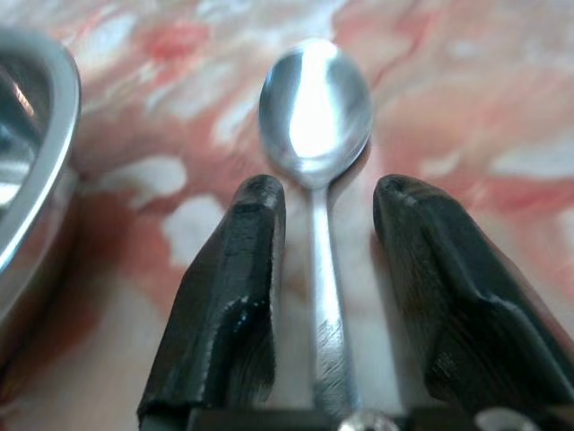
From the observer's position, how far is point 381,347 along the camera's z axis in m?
0.09

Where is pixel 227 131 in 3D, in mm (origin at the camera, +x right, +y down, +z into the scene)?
(-24, -32, 143)

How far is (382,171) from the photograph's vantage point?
113 mm

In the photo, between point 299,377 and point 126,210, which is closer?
point 299,377

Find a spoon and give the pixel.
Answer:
(316,116)

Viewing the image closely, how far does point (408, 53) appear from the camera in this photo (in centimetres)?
15.7

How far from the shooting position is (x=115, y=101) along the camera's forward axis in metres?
0.17

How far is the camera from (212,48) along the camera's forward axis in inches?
7.43

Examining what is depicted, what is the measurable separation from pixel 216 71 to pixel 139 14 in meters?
0.11

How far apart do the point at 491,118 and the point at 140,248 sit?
0.13m

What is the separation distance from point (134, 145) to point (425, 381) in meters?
0.13

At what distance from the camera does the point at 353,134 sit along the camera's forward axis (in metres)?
0.12

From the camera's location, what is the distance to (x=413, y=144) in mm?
128

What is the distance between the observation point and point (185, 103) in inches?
6.33

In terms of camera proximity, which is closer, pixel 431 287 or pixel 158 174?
pixel 431 287

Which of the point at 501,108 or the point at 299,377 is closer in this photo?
the point at 299,377

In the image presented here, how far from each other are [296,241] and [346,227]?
15mm

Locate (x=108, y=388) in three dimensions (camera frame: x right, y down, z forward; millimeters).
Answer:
(-45, 44, 89)
